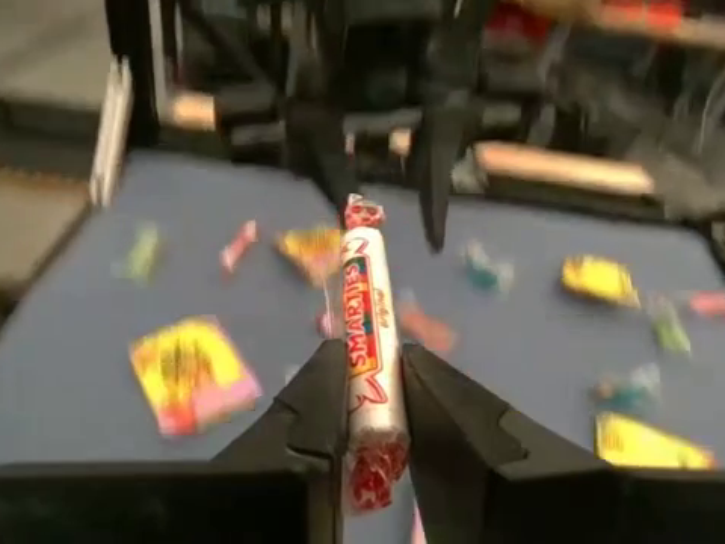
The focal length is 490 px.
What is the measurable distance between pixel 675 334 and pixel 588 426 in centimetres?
16.6

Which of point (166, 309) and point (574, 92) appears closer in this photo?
point (166, 309)

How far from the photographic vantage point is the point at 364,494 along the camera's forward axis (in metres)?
0.090

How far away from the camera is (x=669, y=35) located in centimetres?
263.6

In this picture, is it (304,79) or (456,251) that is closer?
(304,79)

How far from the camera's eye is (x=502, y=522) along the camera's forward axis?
0.057m

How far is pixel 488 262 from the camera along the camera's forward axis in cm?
52.0

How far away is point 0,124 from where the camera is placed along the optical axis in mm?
568

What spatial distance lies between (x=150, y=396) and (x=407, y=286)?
25.4 cm

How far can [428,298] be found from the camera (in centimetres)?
47.5

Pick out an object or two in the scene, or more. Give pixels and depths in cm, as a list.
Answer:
- pink-red stick (426, 327): 42.7 cm

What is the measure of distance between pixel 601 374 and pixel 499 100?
0.919 ft

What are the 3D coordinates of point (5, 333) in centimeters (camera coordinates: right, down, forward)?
(-27.1, 4.6, 35.3)

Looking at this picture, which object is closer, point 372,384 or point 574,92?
point 372,384

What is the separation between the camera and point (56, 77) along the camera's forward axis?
253.4 centimetres

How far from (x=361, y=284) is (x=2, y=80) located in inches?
122.82

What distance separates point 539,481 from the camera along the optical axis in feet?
0.166

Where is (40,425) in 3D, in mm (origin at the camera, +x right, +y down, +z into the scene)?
(-212, 101, 306)
